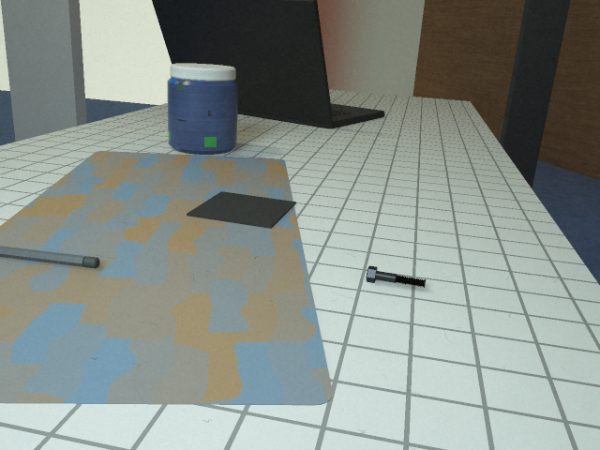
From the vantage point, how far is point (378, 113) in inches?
42.19

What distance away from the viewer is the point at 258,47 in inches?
35.56

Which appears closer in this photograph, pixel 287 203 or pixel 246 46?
pixel 287 203

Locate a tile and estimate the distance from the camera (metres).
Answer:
[243,209], 0.487 metres

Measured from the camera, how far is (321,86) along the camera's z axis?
885mm

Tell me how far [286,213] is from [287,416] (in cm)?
27.1

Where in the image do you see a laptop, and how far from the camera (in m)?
[261, 55], 0.911 m

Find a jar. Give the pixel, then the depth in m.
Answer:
(202, 108), 0.667 m

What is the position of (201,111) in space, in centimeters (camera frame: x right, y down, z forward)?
(-11.7, -13.5, 66.7)

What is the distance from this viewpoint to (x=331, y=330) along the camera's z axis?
30.5 centimetres

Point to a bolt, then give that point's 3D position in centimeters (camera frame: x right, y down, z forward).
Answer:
(391, 277), at (5.9, 3.4, 36.2)

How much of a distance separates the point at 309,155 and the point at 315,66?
20.9cm

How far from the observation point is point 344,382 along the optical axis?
0.853 ft

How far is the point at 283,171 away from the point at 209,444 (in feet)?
1.457

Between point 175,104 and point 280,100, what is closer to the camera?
point 175,104

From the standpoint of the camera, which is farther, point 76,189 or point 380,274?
point 76,189

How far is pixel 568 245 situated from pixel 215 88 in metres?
0.419

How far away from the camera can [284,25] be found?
85.1cm

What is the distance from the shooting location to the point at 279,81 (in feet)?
3.028

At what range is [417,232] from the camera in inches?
18.40

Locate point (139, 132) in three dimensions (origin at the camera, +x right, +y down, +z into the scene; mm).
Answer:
(-229, -131, 799)
